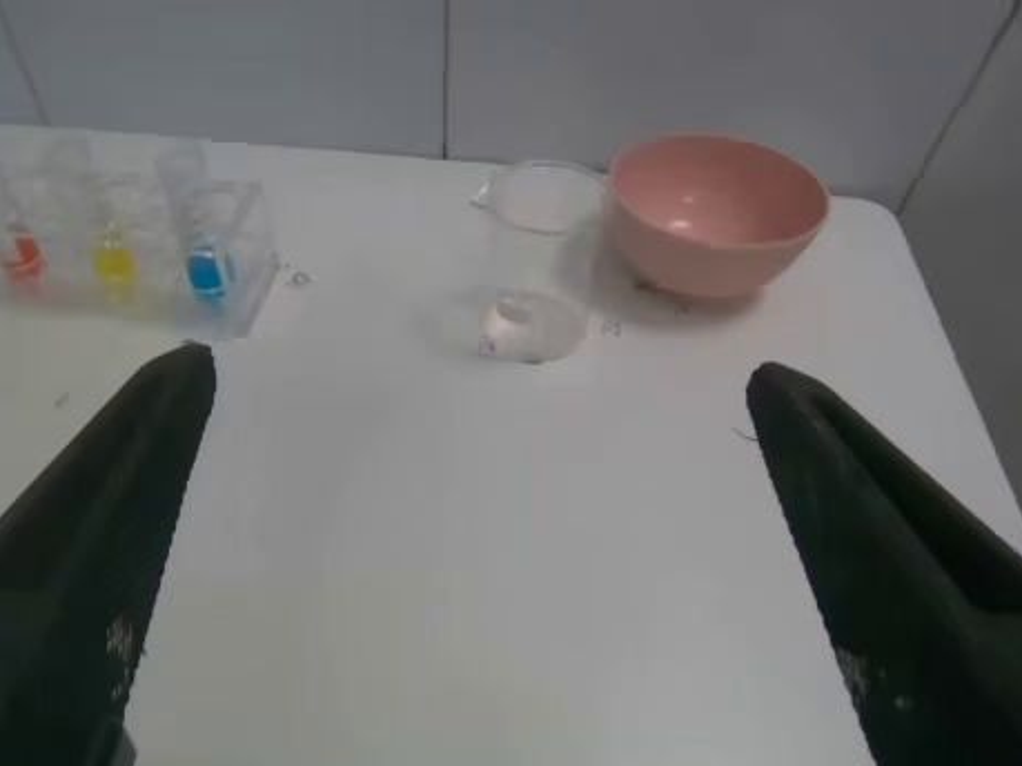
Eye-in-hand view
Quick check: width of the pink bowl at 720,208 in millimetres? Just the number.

144

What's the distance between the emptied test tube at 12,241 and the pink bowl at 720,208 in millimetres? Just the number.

524

